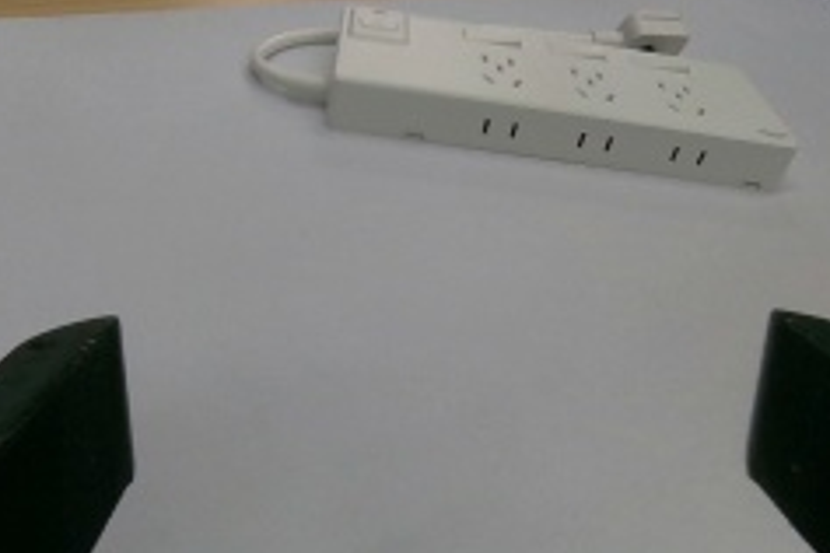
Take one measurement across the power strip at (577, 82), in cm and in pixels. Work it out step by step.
Physical size ≈ 24.9 cm
Endpoints: (268, 38), (770, 110)
Apparent size = √((770 - 268)² + (110 - 38)²) = 507 px
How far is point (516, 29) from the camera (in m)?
0.391
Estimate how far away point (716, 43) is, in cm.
49.8
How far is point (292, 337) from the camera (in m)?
0.241
